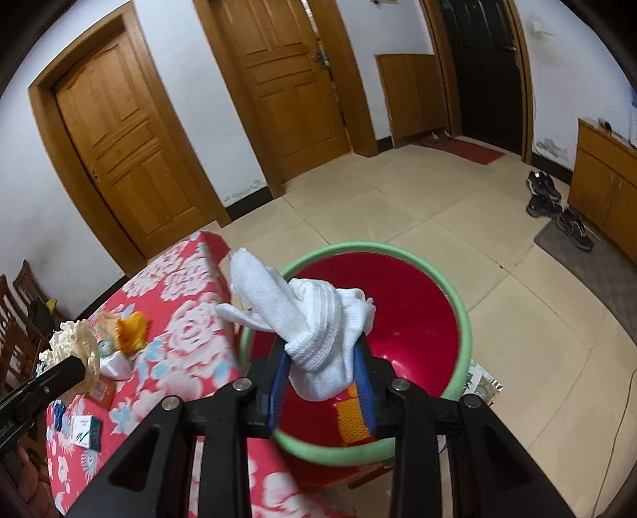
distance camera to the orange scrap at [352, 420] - 35 centimeters.
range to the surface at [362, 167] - 175 centimeters.
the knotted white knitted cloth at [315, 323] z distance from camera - 10 centimeters.
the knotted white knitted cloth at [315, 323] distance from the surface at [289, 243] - 124 centimeters.
